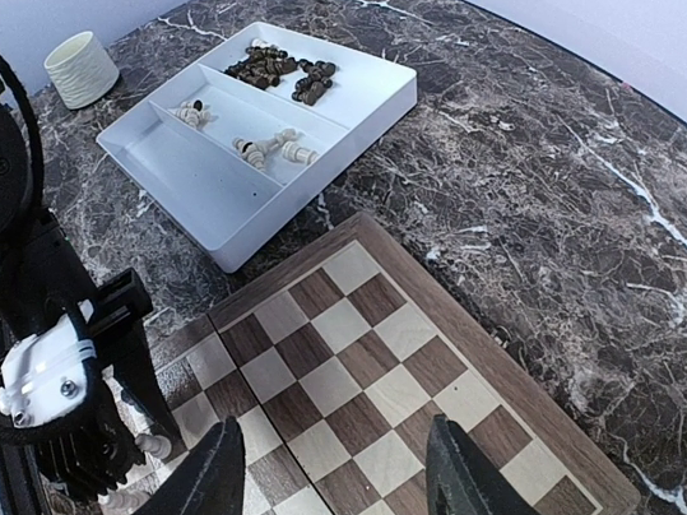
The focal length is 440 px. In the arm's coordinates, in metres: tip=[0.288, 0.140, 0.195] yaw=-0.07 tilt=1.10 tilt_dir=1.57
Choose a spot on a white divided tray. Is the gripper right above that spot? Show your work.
White divided tray: pixel (231, 204)
Going straight down, the gripper lands at: (376, 479)
Gap right in the image ~ -0.124 m
Gap up in the image ~ 0.236 m
Image right, in the arm's axes = (cos(yaw), sin(yaw)) = (cos(-0.07), sin(-0.07)) = (0.998, -0.070)
Image up, in the arm's axes = (-sin(yaw), cos(yaw)) = (0.070, 0.998)
Move = gap right * image right + gap up * image up = -0.124 * (0.998, -0.070) + 0.236 * (0.070, 0.998) = (-0.107, 0.244) m
Goal = tip + move = (0.288, 0.140) + (-0.107, 0.244) = (0.181, 0.384) m
Length of the move = sqrt((-0.107)**2 + 0.244**2) = 0.266 m
Lined up (within 0.02 m)? 0.266 >= 0.02, so no
